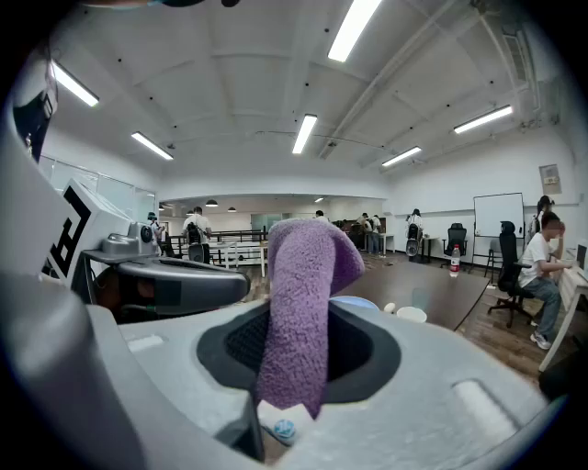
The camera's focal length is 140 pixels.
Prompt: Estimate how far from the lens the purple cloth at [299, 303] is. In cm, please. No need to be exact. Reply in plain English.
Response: Looking through the camera, the purple cloth at [299, 303] is about 8 cm away.

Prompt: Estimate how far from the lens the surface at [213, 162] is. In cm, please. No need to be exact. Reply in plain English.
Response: Looking through the camera, the surface at [213, 162] is about 378 cm away.

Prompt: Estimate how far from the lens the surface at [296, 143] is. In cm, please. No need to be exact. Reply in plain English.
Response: Looking through the camera, the surface at [296, 143] is about 285 cm away.

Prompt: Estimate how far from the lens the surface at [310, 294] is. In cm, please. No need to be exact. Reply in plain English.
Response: Looking through the camera, the surface at [310, 294] is about 8 cm away.

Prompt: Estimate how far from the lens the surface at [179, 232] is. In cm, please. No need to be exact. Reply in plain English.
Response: Looking through the camera, the surface at [179, 232] is about 469 cm away.

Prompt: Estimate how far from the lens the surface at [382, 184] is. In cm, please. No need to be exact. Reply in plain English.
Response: Looking through the camera, the surface at [382, 184] is about 522 cm away.

